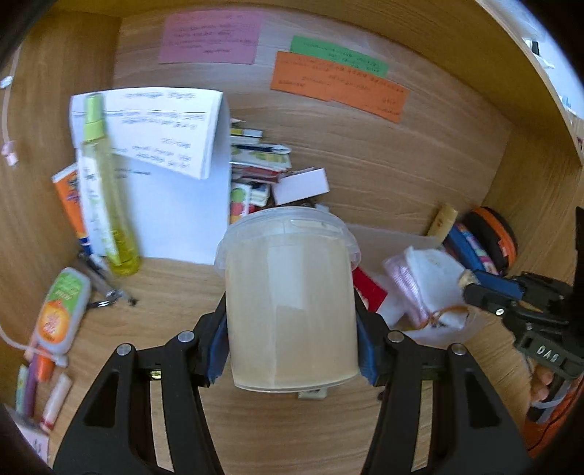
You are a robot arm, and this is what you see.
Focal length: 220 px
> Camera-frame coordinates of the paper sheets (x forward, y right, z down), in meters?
(0.217, -0.126, -0.050)
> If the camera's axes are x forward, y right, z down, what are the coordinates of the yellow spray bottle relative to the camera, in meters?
(0.169, -0.191, -0.048)
